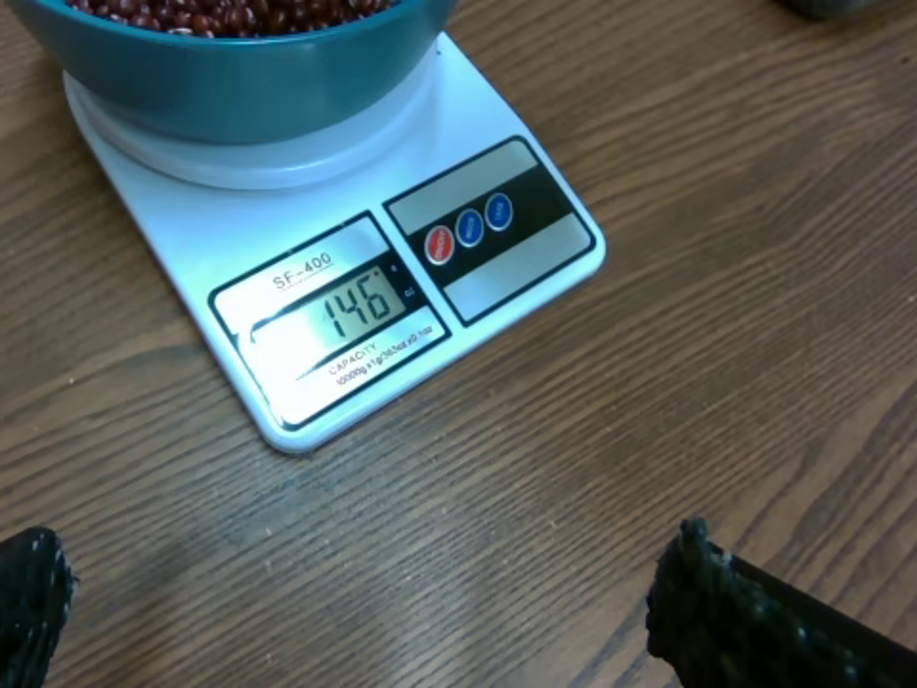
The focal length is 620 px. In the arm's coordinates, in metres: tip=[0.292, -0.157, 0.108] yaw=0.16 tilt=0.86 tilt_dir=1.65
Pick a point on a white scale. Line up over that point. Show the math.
White scale: at (331, 327)
Where the gripper would land: (336, 586)
Error right in the picture: about -0.005 m
Error up in the picture: about 0.084 m
Picture right, in the arm's axes = (cos(yaw), sin(yaw)) = (cos(0.16), sin(0.16)) = (0.987, 0.159)
Picture up, in the arm's axes = (-sin(yaw), cos(yaw)) = (-0.159, 0.987)
Move = error right * picture right + error up * picture up = -0.005 * (0.987, 0.159) + 0.084 * (-0.159, 0.987) = (-0.018, 0.082) m
New position = tip + move = (0.292, -0.157) + (-0.018, 0.082) = (0.274, -0.075) m
Length of the move = sqrt((-0.018)^2 + 0.082^2) = 0.084 m
Lined up before the move (within 0.02 m)? 0.084 >= 0.02, so no
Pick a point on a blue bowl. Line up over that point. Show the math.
Blue bowl: at (237, 77)
Where the gripper would land: (336, 586)
Error right in the picture: about -0.032 m
Error up in the picture: about 0.121 m
Picture right, in the arm's axes = (cos(yaw), sin(yaw)) = (cos(0.16), sin(0.16)) = (0.987, 0.159)
Picture up, in the arm's axes = (-sin(yaw), cos(yaw)) = (-0.159, 0.987)
Move = error right * picture right + error up * picture up = -0.032 * (0.987, 0.159) + 0.121 * (-0.159, 0.987) = (-0.051, 0.114) m
New position = tip + move = (0.292, -0.157) + (-0.051, 0.114) = (0.241, -0.043) m
Length of the move = sqrt((-0.051)^2 + 0.114^2) = 0.125 m
Lined up before the move (within 0.02 m)? 0.125 >= 0.02, so no
